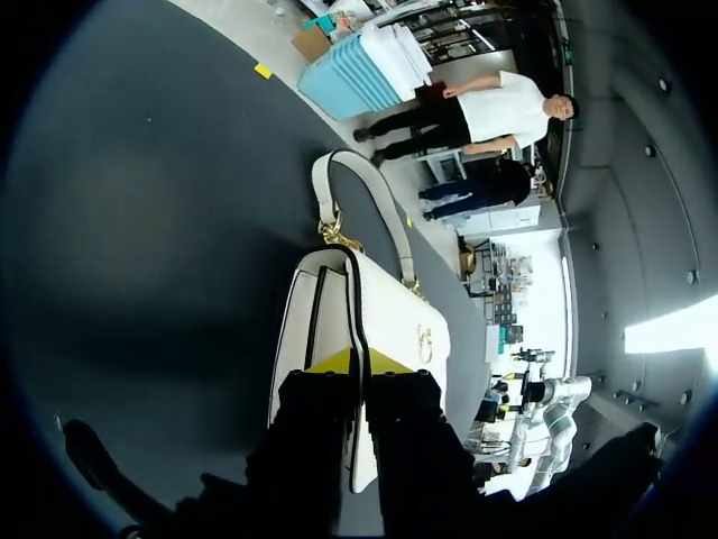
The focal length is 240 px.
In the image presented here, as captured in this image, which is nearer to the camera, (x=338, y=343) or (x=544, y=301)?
(x=338, y=343)

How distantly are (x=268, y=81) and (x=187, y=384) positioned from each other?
226 mm

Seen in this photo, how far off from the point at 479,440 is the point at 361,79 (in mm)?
6982

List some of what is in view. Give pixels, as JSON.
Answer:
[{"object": "small gold clasp", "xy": [426, 337]}]

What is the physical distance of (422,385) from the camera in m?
0.079

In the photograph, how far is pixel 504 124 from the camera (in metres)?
1.227

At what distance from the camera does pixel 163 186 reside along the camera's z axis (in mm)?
87

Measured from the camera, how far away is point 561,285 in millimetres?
4483

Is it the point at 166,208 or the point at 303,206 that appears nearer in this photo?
the point at 166,208

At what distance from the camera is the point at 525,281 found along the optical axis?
511.4cm

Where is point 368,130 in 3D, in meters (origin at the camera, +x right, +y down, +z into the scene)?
(0.090, -1.251, 1.920)

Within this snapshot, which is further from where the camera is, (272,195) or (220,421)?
(272,195)

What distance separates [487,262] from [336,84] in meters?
5.716

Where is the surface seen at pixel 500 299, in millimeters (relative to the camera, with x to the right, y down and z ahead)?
(3512, 780, 5092)

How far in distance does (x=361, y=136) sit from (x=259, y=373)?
2.129 metres

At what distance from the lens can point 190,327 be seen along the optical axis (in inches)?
3.77

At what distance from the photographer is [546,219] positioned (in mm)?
4381

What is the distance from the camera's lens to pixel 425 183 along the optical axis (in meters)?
3.635
